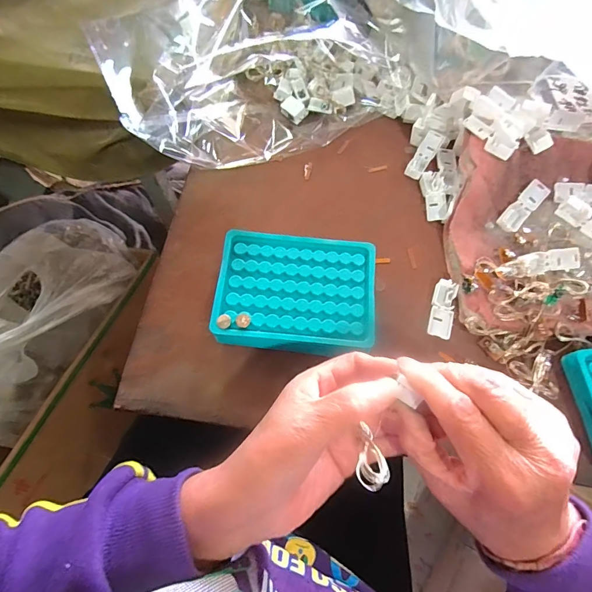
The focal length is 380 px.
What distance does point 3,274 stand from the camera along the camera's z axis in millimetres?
470

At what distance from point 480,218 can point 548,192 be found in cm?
6.5

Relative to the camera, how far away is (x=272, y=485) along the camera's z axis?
0.209m

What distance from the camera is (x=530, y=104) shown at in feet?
1.234

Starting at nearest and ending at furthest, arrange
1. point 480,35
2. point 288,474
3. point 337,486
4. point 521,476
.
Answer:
1. point 521,476
2. point 288,474
3. point 337,486
4. point 480,35

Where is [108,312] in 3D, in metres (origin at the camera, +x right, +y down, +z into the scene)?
(-0.285, 0.024, 0.584)

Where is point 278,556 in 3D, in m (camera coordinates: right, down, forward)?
(-0.012, 0.182, 0.269)

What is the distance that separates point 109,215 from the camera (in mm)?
845

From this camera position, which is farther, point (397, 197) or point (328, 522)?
point (328, 522)

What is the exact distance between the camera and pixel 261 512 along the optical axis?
0.696ft

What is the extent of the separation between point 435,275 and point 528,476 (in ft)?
0.734

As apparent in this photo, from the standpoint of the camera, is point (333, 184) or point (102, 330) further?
point (102, 330)

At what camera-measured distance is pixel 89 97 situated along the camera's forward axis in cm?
41.9

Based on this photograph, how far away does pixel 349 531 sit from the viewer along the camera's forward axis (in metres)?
0.508

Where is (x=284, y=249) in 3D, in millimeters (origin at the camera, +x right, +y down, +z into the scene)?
(-10, -41, 340)

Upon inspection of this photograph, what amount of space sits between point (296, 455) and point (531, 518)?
0.382 ft

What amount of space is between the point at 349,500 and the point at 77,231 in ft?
2.122

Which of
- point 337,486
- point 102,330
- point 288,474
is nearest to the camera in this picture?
point 288,474

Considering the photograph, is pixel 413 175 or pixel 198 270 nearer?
pixel 198 270

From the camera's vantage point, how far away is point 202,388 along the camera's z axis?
1.063ft

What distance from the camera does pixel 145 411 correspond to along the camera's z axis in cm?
31.6

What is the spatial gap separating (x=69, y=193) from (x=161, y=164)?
37.4 centimetres

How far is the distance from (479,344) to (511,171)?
0.175 metres
